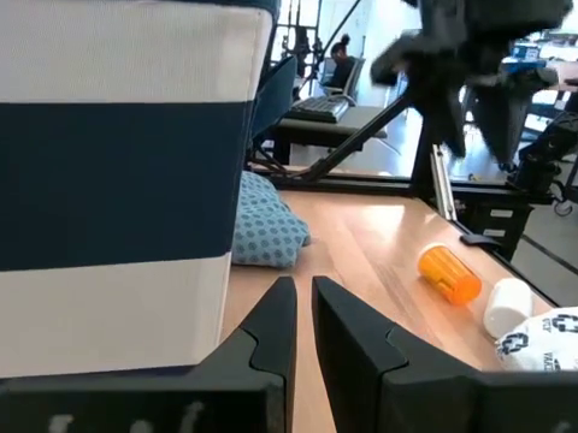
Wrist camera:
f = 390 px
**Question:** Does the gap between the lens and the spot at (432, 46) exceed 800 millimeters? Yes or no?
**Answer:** no

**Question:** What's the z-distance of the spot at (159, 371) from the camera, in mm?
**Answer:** The depth is 188 millimeters.

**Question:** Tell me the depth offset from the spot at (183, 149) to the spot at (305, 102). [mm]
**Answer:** By about 1186 millimeters.

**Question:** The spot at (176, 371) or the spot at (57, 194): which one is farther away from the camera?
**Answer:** The spot at (176, 371) lies farther out.

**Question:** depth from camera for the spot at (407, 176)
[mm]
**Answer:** Roughly 845 millimeters.

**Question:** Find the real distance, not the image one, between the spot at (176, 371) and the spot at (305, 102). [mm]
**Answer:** My estimate is 1224 millimeters.

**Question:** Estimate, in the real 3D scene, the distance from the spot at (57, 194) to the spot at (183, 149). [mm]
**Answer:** It's about 47 millimeters.

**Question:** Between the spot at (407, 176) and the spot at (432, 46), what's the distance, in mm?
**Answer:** ~528 millimeters

